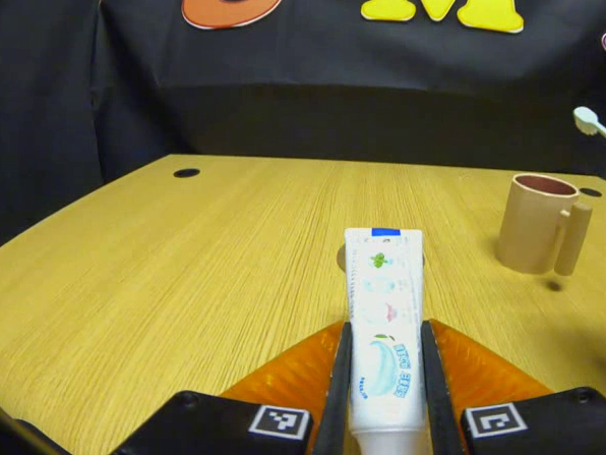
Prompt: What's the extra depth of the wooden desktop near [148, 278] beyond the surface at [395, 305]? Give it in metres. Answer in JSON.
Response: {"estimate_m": 0.166}

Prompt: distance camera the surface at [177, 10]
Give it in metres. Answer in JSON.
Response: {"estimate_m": 0.541}

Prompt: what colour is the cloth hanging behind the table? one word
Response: Black

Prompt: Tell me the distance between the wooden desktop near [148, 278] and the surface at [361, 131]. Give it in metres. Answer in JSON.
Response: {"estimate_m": 0.498}

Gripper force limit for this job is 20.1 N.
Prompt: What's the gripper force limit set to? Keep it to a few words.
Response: 20.1 N

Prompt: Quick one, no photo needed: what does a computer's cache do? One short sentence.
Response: It keeps frequently used data close at hand so it can be accessed faster.

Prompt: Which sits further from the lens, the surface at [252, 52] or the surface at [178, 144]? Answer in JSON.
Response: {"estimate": "surface at [178, 144]"}

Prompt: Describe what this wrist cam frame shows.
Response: A gripper with orange and black fingers holds a printed white tube over a wooden table, with a tan mug to the right and a dark cloth behind.

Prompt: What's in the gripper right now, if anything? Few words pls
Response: A white tube with printed pictures

